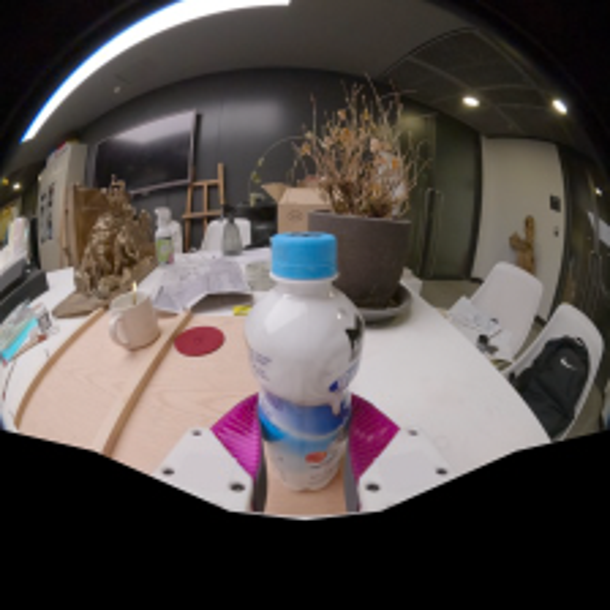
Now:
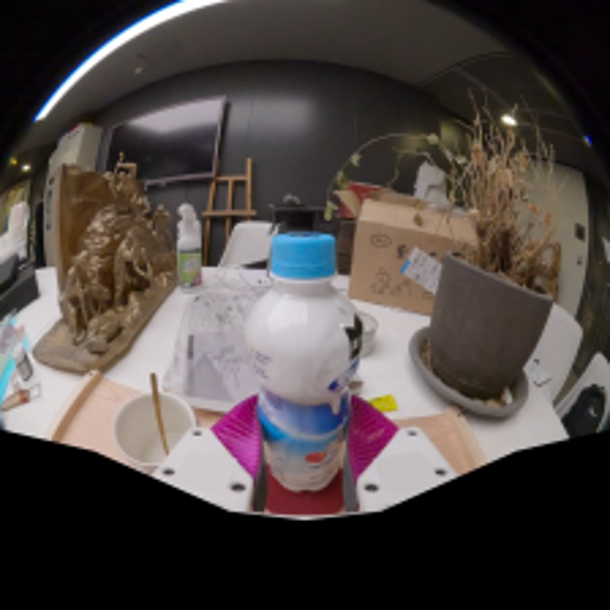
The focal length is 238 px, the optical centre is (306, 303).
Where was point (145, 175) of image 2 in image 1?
[131, 186]
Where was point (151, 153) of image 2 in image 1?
[133, 165]
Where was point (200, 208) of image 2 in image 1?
[178, 211]
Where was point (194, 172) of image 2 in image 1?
[172, 180]
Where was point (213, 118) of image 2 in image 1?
[187, 129]
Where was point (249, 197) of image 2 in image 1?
[222, 198]
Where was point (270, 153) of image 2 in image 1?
[239, 157]
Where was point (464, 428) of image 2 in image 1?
hidden
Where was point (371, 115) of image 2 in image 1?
[330, 113]
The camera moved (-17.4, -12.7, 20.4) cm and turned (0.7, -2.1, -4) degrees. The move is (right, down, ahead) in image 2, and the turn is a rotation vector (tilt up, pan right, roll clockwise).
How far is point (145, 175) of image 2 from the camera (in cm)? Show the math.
Same point in image 1: (131, 186)
Lens distortion: too large to triangulate
Estimated depth ≈ 172.2 cm
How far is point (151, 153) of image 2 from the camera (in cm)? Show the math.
Same point in image 1: (133, 165)
Lens distortion: too large to triangulate
Estimated depth ≈ 163.0 cm
